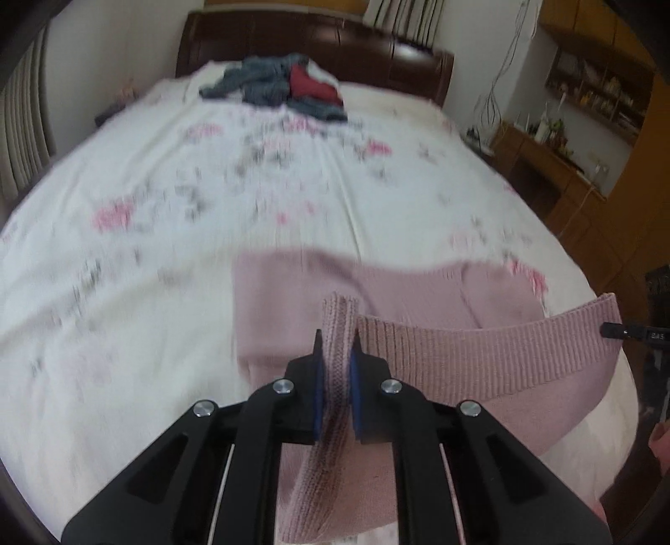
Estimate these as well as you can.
Find the distance between point [521, 101] and the camera. Measure in m. Answer in a sentence.
Answer:
The camera is 1.446 m from point [521, 101].
Now determine: point [476, 101] or the floral bedsheet at [209, 234], which is farther from the camera? Tell me briefly.
Answer:
Point [476, 101], I'd say.
Compare the depth of point [299, 434] and point [161, 126]. Which is farther? Answer in a sentence.
Answer:
Point [161, 126] is more distant.
